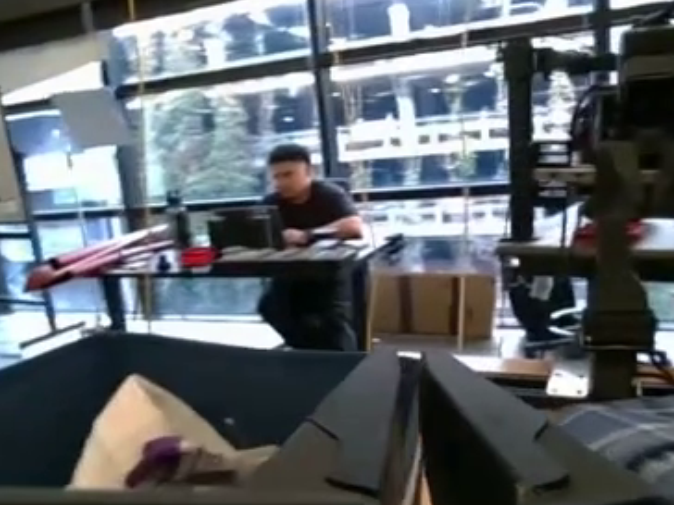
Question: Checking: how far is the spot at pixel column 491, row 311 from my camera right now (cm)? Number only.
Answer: 344.6

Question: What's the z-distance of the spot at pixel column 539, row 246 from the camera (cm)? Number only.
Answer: 117.8

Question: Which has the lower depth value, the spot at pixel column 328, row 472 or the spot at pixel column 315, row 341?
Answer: spot at pixel column 328, row 472

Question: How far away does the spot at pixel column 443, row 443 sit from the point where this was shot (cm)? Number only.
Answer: 6.8

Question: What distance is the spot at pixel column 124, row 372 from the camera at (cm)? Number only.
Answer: 42.3

